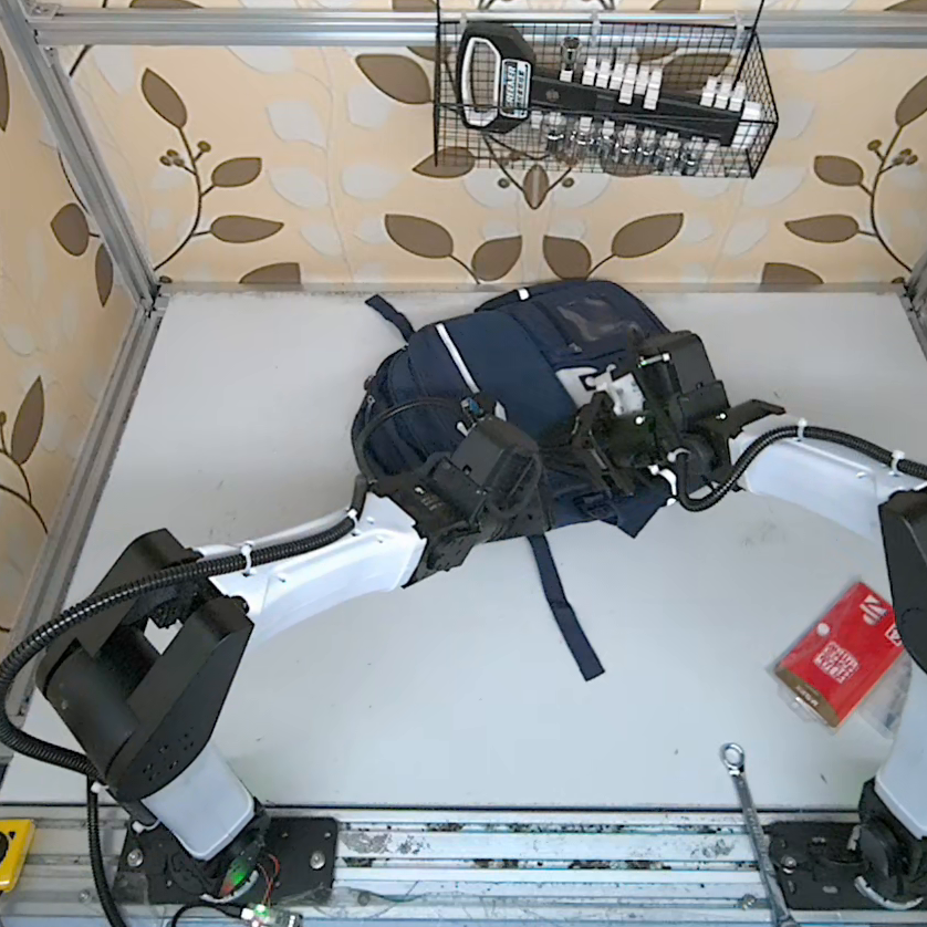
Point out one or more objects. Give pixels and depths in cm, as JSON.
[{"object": "aluminium base rail", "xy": [419, 894], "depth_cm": 74.0}, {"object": "socket set black rail", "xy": [497, 86], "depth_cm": 88.1}]
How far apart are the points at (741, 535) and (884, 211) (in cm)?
53.3
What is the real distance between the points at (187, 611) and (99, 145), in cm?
81.6
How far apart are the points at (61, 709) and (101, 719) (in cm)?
3.3
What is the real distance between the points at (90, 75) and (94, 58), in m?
0.025
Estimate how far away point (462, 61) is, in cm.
86.3
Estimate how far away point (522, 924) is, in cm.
72.7
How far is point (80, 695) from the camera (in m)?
0.466
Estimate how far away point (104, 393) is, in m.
1.180
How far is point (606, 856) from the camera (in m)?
0.766
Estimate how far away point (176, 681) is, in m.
0.446
